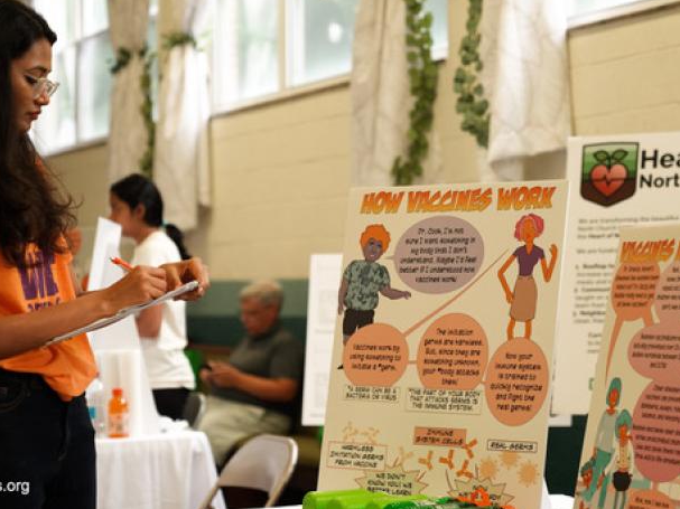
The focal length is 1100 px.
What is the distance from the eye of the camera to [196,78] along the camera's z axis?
691 centimetres

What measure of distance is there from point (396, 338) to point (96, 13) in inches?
289

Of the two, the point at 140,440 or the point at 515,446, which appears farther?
the point at 140,440

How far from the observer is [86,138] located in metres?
8.77

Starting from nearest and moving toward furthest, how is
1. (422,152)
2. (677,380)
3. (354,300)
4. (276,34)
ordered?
(677,380) → (354,300) → (422,152) → (276,34)

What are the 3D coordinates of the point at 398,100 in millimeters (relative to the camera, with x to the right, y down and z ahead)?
(279, -739, 5243)

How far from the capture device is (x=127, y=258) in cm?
710

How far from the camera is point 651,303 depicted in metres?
1.81

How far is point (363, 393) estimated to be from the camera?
2.01 meters

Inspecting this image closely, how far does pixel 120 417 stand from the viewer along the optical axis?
3.31 metres

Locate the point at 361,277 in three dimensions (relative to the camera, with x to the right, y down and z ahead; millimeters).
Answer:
(40, 44, 2063)

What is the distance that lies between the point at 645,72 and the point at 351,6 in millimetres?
2178

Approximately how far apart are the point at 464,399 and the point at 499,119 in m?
2.80

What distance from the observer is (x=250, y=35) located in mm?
6818

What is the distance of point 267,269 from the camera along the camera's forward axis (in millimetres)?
6407

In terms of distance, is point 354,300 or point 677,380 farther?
point 354,300

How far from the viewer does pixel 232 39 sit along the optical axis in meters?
6.93

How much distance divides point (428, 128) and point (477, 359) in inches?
135

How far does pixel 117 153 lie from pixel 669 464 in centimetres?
627

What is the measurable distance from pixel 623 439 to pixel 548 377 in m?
0.15

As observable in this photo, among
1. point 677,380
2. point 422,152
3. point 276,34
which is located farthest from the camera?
point 276,34

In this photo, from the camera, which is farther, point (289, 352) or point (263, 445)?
point (289, 352)

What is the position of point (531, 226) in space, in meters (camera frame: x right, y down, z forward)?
(0.33, -0.05, 1.91)
